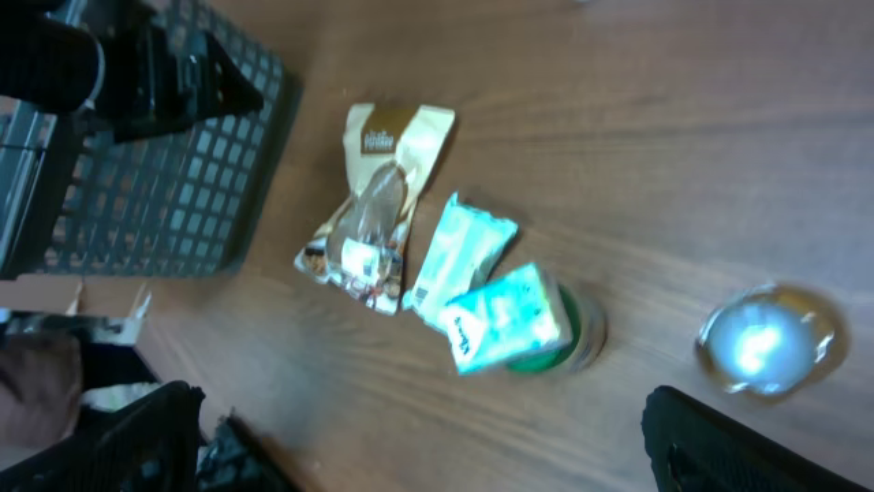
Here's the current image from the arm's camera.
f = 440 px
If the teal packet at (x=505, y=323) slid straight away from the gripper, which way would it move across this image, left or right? Right
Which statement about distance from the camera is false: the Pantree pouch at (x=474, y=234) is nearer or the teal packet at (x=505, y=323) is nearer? The Pantree pouch is nearer
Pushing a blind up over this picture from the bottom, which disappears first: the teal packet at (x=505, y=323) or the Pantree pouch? The teal packet
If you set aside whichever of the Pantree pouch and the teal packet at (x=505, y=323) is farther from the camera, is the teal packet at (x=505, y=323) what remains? Yes
